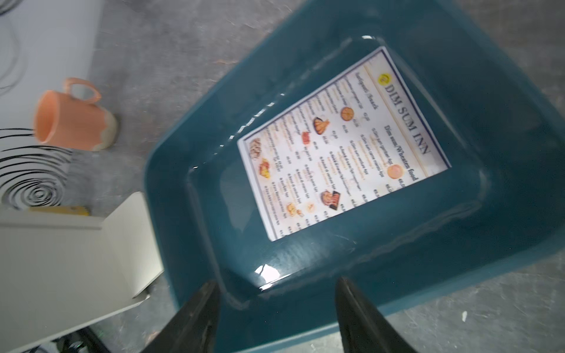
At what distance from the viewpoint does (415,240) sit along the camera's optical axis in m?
0.193

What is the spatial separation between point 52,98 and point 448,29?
0.580 m

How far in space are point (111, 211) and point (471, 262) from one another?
1.791 feet

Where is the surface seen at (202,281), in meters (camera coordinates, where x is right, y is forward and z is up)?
(-0.098, 0.257, -0.129)

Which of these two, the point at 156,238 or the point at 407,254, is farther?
the point at 156,238

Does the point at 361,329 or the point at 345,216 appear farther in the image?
the point at 345,216

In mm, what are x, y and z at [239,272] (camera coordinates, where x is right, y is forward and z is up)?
(-52, 272, -124)

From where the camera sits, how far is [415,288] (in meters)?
0.144

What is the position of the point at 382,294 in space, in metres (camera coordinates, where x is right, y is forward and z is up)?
(0.085, 0.158, -0.088)

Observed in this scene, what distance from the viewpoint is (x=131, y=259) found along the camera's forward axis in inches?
13.90

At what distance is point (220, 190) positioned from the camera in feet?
0.972

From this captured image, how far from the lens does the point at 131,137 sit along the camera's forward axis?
0.397 meters

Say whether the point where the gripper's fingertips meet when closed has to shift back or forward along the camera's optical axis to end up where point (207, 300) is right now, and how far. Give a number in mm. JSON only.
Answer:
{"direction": "back", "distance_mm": 17}

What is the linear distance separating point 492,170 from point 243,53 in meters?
0.320

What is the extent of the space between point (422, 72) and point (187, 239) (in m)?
0.327

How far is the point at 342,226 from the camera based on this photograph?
22.2cm

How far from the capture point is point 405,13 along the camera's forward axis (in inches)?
6.88

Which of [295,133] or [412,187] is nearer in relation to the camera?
[412,187]

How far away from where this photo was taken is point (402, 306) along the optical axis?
5.60 inches

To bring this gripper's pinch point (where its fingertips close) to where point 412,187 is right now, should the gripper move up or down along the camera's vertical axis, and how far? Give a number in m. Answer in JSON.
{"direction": "up", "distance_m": 0.040}

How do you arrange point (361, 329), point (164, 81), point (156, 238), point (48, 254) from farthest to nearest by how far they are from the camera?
point (164, 81), point (48, 254), point (156, 238), point (361, 329)

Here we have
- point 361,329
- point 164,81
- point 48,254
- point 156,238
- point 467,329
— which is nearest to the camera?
point 361,329

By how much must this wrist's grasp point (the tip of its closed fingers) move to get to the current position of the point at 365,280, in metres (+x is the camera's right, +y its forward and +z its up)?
(0.087, 0.099, -0.045)

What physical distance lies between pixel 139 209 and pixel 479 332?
1.552ft

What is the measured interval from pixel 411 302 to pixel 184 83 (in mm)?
406

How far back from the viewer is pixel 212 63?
1.070 feet

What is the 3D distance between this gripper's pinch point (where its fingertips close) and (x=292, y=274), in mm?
159
